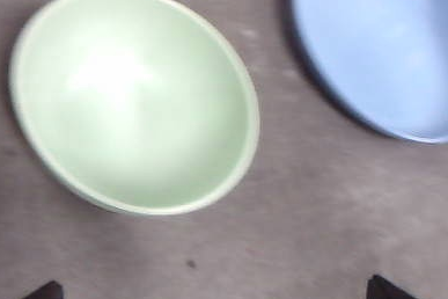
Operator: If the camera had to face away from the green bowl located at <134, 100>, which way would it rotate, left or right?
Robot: Right.
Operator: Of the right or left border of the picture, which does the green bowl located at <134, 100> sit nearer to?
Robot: Left.
